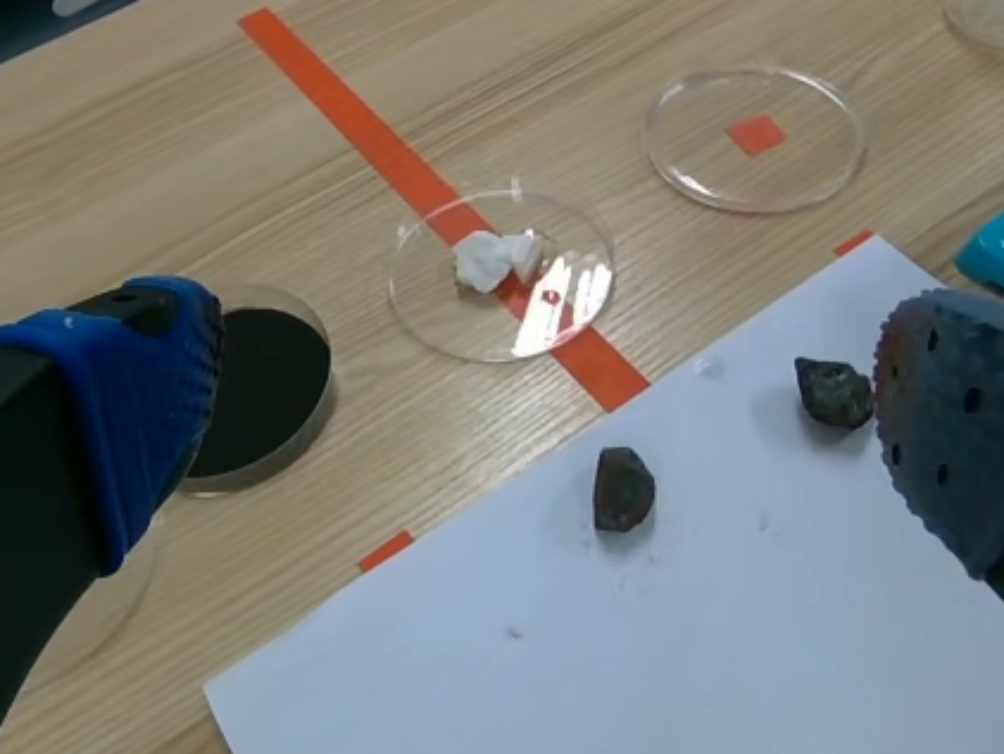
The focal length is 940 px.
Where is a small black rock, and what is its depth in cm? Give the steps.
Pixel: (833, 393)
Opposite edges: (829, 425), (836, 363)
Apparent span = sqrt((836 - 829)^2 + (425 - 363)^2) = 62 px
Physical span ≈ 2.1 cm
Distance = focal length * physical span / apparent span = 940 * 2.1 / 62 = 31.8 cm
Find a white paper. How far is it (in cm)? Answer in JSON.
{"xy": [764, 679], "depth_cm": 27.2}
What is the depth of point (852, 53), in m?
0.436
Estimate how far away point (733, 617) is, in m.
0.284
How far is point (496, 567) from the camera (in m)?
0.304
